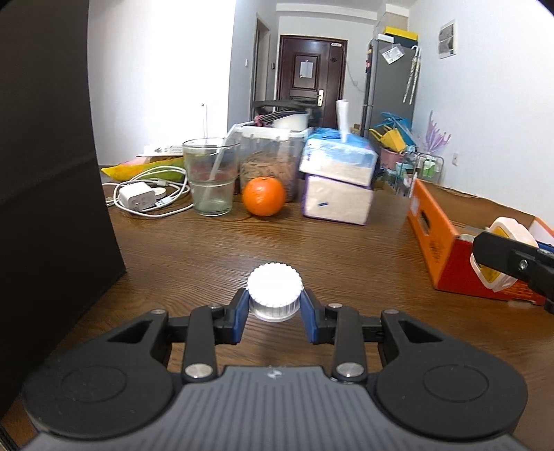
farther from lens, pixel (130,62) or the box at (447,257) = pixel (130,62)
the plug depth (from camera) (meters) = 0.121
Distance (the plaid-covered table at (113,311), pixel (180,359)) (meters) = Can't see any plaid-covered table
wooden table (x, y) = (312,243)
